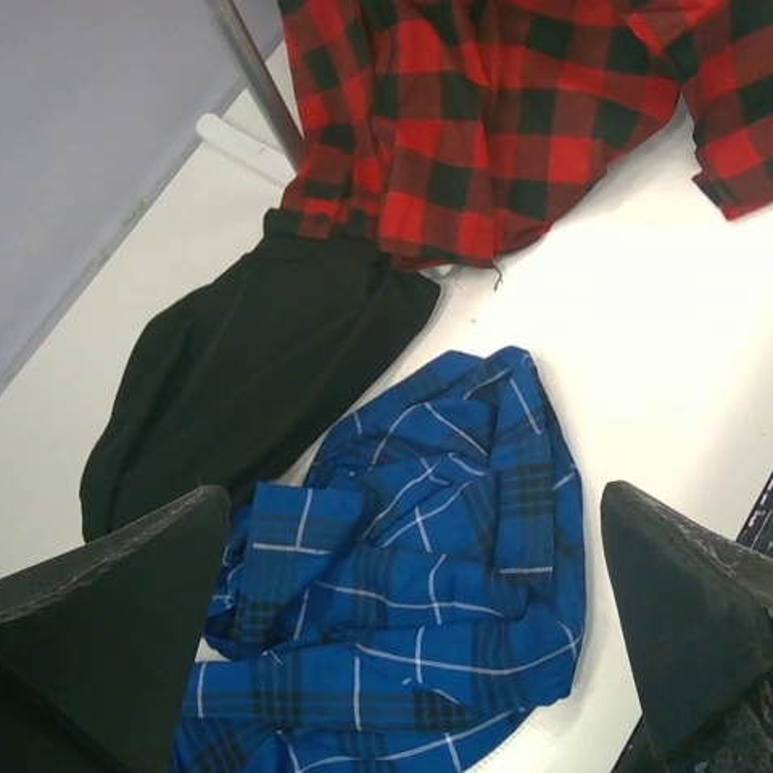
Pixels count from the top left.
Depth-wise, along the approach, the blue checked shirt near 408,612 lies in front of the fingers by 117 millimetres.
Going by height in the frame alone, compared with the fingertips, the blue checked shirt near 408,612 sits lower.
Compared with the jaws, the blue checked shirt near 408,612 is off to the left.
